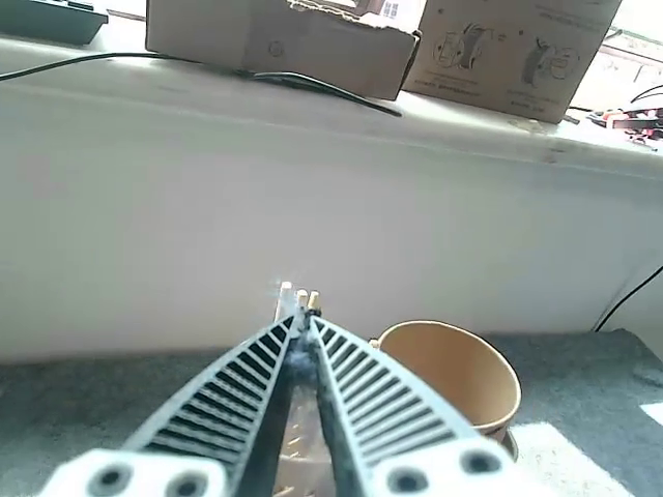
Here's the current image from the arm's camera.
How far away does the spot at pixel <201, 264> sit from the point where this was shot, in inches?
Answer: 17 in
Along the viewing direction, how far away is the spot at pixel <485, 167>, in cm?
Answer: 46 cm
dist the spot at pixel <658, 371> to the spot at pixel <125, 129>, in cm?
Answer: 69 cm
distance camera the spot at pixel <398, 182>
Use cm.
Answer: 44 cm
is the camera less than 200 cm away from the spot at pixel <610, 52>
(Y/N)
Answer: Y
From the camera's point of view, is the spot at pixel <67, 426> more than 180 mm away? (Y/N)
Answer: Y
